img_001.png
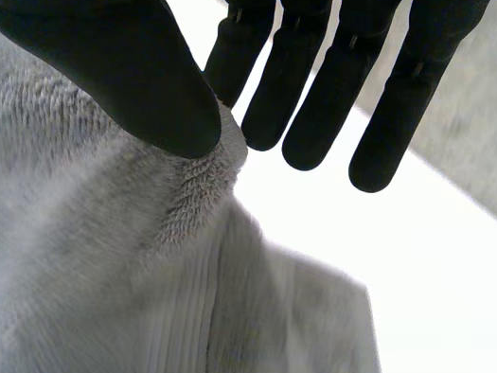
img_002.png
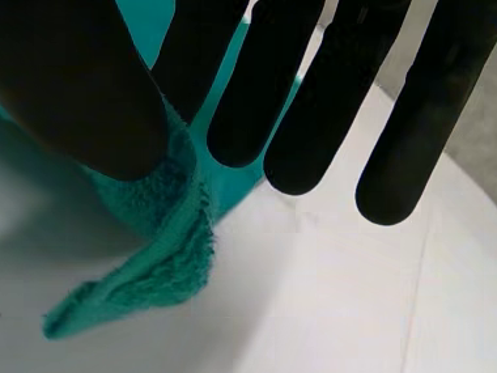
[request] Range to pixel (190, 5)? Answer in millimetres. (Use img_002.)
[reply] 133
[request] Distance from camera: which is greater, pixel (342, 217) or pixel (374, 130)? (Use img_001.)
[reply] pixel (342, 217)
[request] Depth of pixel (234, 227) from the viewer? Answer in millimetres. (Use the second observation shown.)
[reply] 273
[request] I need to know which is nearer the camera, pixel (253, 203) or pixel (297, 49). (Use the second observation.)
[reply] pixel (297, 49)
